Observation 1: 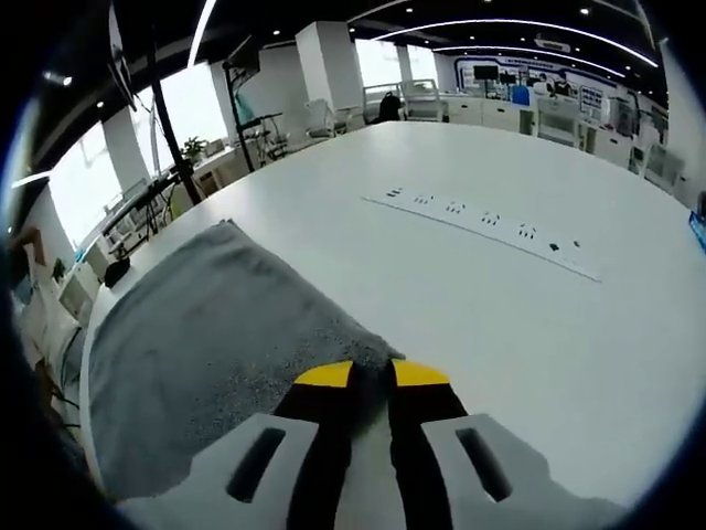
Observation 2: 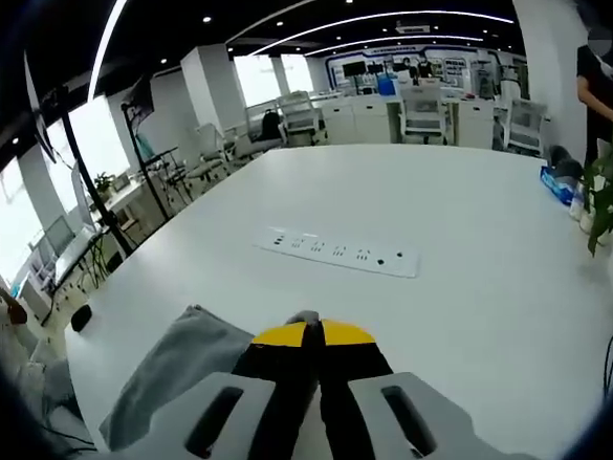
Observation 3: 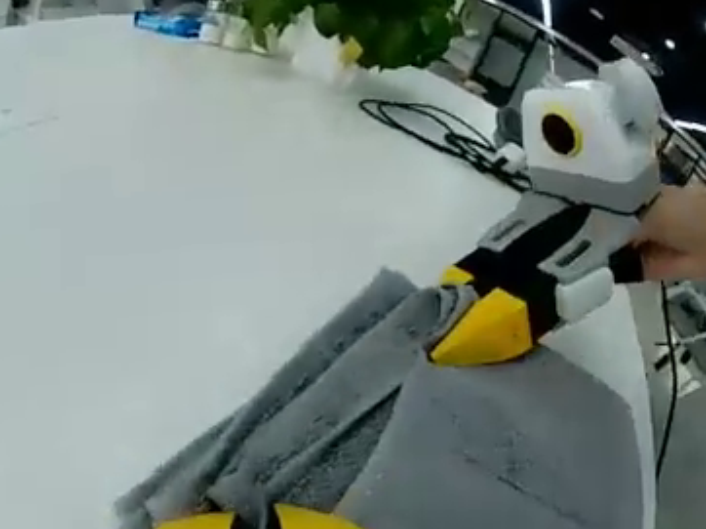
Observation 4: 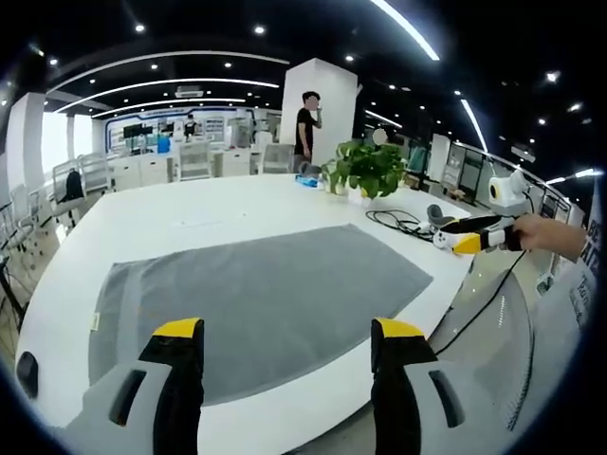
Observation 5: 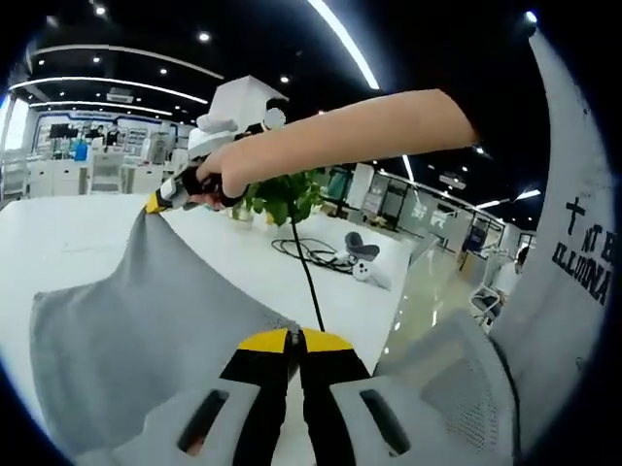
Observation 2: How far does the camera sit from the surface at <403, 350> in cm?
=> About 20.7 centimetres.
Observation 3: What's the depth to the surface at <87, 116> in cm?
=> About 28.7 centimetres.
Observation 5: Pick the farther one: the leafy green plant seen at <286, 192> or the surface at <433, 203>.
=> The surface at <433, 203>.
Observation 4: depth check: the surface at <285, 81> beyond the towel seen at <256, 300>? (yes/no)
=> Yes.
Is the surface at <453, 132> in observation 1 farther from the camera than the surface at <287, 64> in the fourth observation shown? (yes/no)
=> No.
